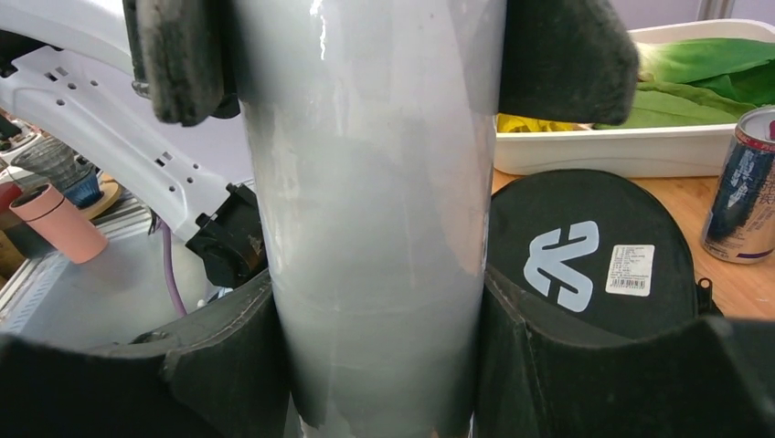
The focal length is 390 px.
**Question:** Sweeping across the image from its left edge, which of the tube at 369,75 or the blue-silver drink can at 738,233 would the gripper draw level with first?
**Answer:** the tube

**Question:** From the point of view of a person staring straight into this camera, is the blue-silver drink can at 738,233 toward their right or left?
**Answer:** left

